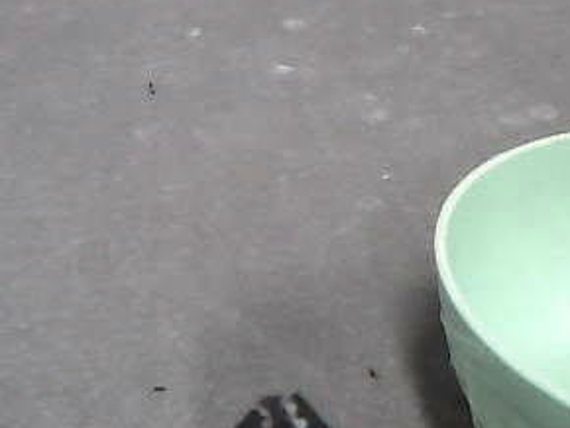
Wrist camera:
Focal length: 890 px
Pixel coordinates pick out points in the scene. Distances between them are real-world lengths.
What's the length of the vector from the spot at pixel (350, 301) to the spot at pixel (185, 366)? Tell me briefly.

About 6.9 centimetres apart.

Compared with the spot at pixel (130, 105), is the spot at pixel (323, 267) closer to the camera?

Yes.

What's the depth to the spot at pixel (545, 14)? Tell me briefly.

57.9 centimetres from the camera.

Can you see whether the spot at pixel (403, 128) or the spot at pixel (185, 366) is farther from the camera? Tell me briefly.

Looks like the spot at pixel (403, 128).

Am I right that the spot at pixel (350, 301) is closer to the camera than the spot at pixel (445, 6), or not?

Yes.

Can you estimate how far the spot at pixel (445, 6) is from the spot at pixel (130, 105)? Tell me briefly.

I'd say 23.4 centimetres.

